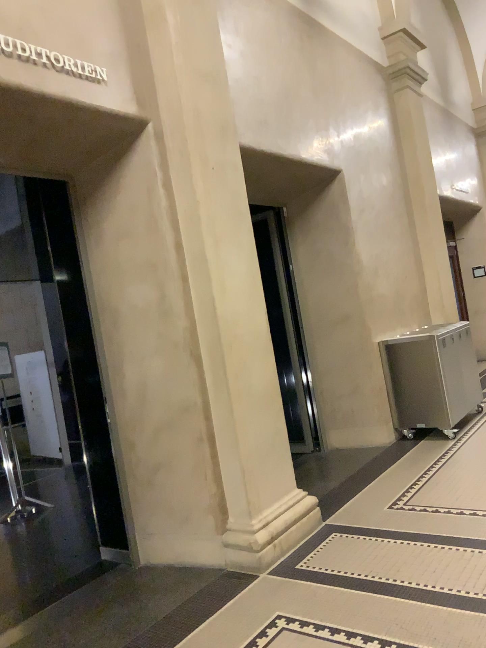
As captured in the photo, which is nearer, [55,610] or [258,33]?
[55,610]

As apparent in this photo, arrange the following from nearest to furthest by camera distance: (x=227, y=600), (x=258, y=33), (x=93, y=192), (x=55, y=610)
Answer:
1. (x=227, y=600)
2. (x=55, y=610)
3. (x=93, y=192)
4. (x=258, y=33)

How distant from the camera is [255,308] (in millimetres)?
3557

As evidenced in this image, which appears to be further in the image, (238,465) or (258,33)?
(258,33)

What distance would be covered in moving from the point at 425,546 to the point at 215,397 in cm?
145

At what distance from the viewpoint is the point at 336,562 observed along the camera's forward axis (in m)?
2.99

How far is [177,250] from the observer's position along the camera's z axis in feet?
10.8

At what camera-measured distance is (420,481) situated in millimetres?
4004

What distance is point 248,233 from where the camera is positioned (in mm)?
3596

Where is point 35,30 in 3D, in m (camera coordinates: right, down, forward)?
(-1.02, -1.42, 2.67)

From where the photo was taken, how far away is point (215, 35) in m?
3.58

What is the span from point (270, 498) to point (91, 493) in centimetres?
124

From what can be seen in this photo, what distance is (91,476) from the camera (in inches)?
146

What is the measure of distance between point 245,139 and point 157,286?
4.82ft

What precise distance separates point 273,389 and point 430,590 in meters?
1.45

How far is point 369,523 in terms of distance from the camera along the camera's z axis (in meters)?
3.41

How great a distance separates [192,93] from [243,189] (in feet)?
2.21

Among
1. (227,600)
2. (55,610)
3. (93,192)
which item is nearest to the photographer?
(227,600)

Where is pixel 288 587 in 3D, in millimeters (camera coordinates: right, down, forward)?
(244, 1412, 2820)

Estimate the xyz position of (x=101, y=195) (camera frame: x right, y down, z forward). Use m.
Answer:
(-0.89, -0.77, 3.41)

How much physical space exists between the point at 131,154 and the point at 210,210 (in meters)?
0.59

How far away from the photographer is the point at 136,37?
10.5ft
